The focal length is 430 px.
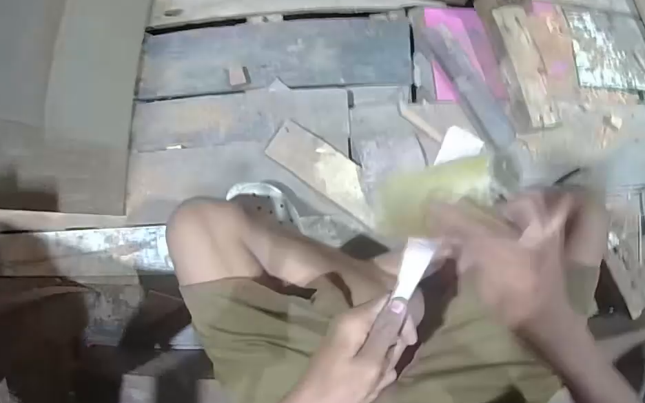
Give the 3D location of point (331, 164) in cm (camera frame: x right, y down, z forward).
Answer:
(1.5, -6.2, 70.1)

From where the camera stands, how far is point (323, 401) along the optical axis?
29.5 centimetres

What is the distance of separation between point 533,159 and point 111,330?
832mm

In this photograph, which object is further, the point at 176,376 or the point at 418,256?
the point at 176,376

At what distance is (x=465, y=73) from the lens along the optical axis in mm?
696

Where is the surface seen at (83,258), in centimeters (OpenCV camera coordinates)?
(-44.5, 10.5, 69.4)

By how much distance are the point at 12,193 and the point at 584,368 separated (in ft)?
2.317

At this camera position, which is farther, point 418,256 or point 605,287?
point 605,287

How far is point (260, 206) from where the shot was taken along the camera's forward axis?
638 millimetres

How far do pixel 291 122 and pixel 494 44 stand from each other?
389 millimetres

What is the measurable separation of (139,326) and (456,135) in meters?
0.631

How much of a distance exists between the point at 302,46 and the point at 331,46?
0.173ft

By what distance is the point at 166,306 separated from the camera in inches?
27.39

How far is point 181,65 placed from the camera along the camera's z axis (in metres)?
0.720

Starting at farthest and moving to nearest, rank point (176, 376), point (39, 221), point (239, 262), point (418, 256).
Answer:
1. point (39, 221)
2. point (176, 376)
3. point (239, 262)
4. point (418, 256)

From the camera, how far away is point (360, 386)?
295 millimetres

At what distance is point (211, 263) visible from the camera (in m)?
0.482

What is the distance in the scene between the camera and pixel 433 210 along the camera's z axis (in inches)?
12.98

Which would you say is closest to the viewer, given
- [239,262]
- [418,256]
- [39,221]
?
[418,256]

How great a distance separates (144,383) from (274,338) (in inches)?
11.00

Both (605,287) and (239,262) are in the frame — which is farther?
(605,287)

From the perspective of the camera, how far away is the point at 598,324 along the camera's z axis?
2.074 ft

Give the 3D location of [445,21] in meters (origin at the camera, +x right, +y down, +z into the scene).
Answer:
(0.224, -0.334, 0.711)
